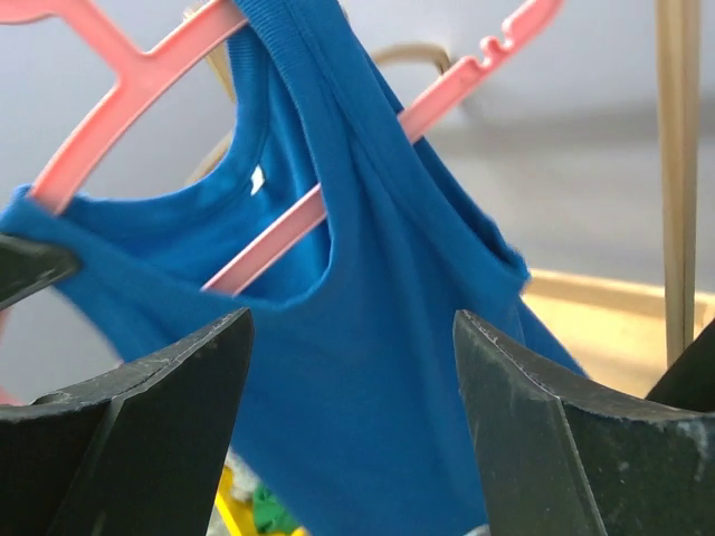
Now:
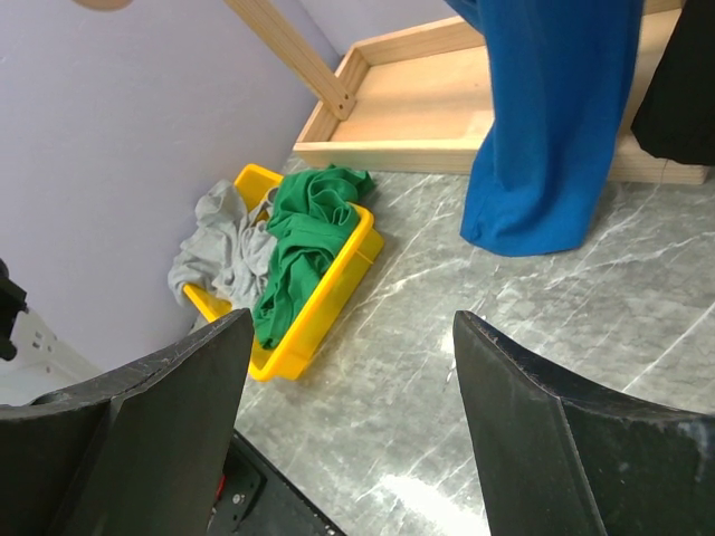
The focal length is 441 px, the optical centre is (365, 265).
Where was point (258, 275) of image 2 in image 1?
hidden
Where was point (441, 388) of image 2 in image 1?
out of view
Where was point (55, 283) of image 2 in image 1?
hidden
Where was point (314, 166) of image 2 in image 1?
hidden
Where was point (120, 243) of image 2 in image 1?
hidden
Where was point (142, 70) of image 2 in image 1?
hidden
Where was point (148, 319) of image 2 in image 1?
hidden
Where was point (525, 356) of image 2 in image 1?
on the gripper
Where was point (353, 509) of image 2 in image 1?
out of view
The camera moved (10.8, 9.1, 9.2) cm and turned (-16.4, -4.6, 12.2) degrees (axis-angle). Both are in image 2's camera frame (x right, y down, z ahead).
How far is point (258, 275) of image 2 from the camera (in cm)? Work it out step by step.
Match in image 1: hidden, so can't triangulate
Depth ≈ 67.2 cm
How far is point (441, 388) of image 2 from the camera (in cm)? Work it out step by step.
Match in image 1: out of view, so can't triangulate
Depth ≈ 44.7 cm
